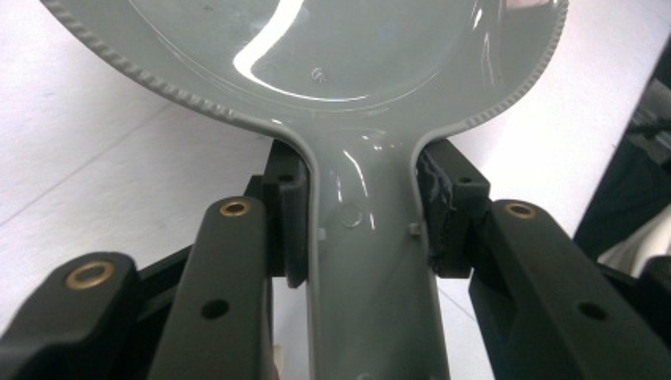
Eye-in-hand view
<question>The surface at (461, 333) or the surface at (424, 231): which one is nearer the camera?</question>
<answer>the surface at (424, 231)</answer>
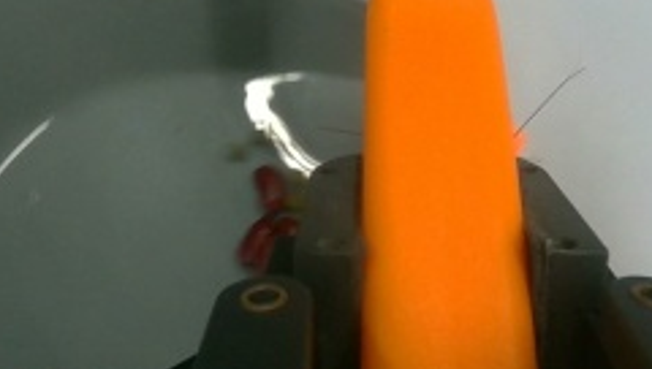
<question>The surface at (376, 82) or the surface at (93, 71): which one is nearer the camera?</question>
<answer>the surface at (376, 82)</answer>
